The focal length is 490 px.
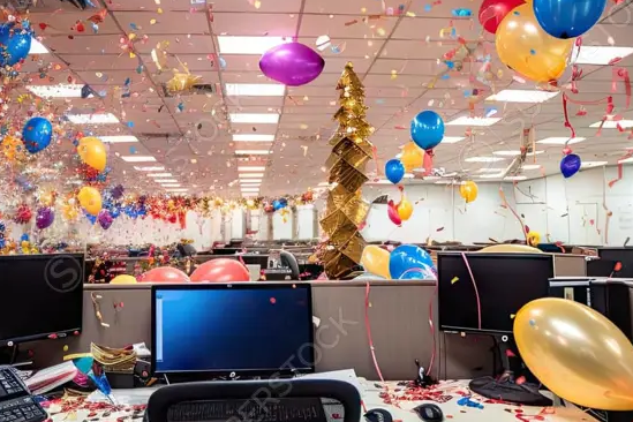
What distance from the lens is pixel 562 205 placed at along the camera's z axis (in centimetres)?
1478

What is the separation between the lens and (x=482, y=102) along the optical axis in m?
6.50

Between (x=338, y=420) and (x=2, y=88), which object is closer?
(x=338, y=420)

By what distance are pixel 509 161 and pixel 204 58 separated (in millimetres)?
9286

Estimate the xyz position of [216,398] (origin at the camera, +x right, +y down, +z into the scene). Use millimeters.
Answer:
(-203, 370, 941)

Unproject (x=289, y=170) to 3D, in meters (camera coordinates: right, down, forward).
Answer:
(-0.74, -1.01, 12.09)

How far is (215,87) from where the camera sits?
17.7ft

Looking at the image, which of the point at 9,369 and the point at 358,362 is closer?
the point at 9,369

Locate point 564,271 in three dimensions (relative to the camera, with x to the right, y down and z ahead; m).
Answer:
(1.88, 0.47, 4.07)

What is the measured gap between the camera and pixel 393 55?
4.74 metres

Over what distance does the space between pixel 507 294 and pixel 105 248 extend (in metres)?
7.30

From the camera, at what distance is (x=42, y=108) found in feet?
18.0

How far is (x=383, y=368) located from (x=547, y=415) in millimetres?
602

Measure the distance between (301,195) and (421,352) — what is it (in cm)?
1630

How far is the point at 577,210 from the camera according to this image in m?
14.5

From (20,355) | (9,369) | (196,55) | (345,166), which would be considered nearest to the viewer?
(9,369)

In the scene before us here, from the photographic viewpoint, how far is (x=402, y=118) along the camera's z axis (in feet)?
23.8

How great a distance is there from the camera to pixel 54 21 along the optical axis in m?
3.54

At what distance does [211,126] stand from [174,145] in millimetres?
1619

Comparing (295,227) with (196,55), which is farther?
(295,227)

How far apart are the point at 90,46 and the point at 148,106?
193cm

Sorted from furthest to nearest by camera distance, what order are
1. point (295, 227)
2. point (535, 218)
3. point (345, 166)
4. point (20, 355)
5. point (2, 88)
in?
point (295, 227) → point (535, 218) → point (2, 88) → point (345, 166) → point (20, 355)

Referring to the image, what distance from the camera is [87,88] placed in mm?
4954
